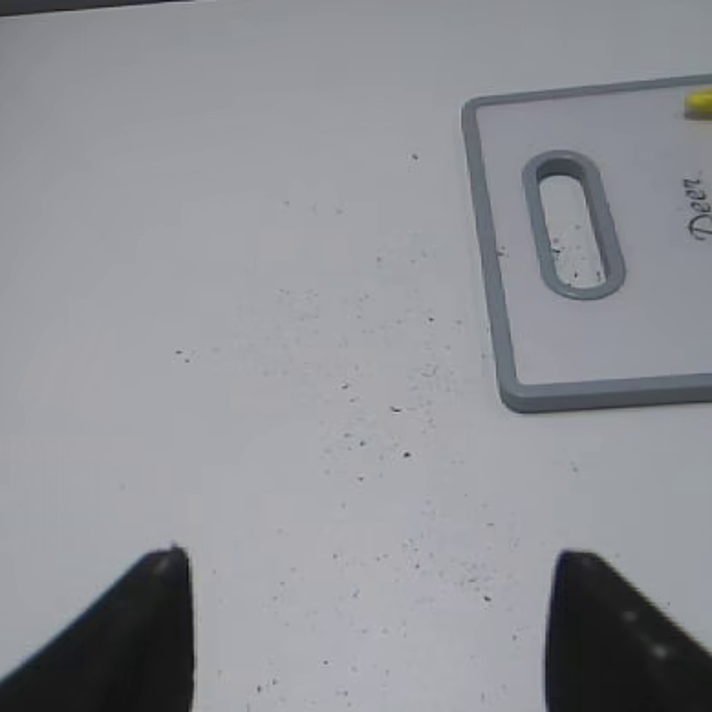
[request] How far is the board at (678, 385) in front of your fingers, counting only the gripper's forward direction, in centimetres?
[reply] 26.8 centimetres along the approach axis.
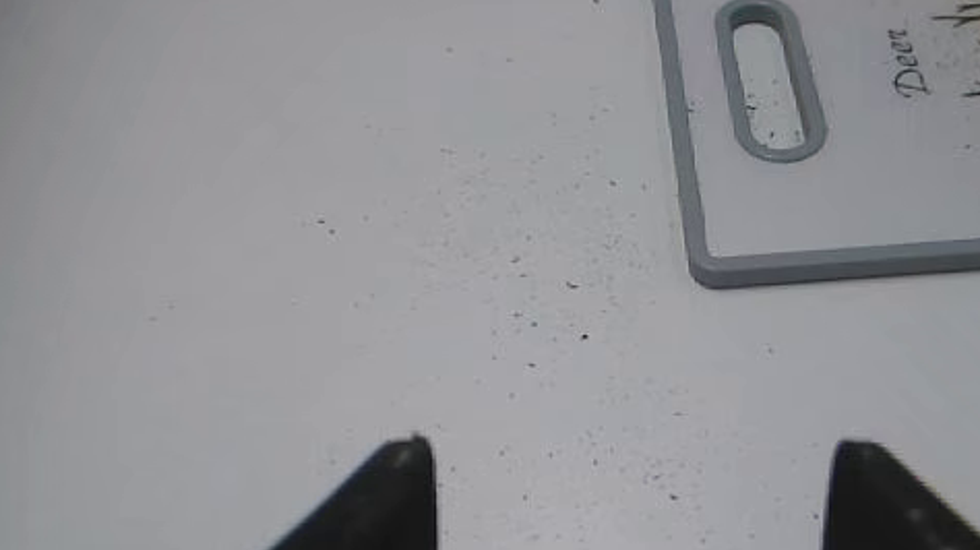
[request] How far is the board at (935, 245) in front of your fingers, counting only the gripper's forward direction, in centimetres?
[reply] 28.2 centimetres along the approach axis.
